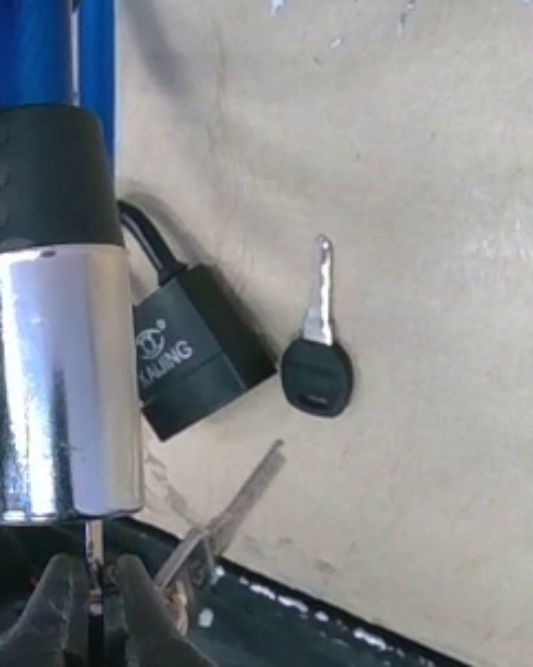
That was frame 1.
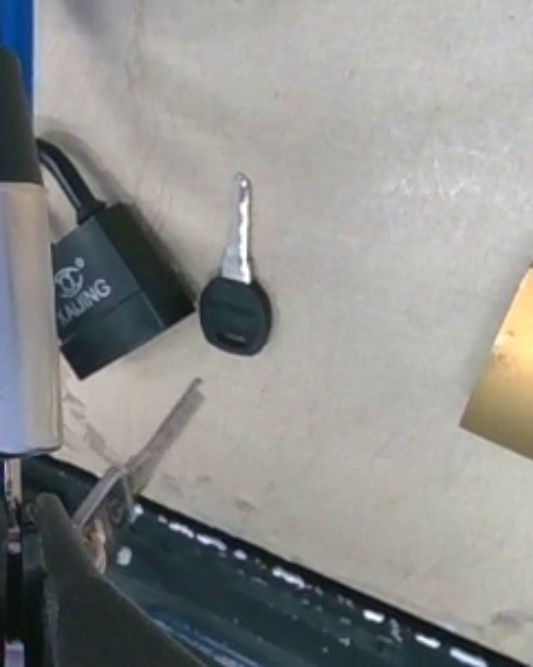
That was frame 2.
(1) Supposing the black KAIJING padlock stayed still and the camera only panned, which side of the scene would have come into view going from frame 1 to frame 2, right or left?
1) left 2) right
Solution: 2
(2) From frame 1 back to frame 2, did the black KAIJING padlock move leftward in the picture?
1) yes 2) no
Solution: 1
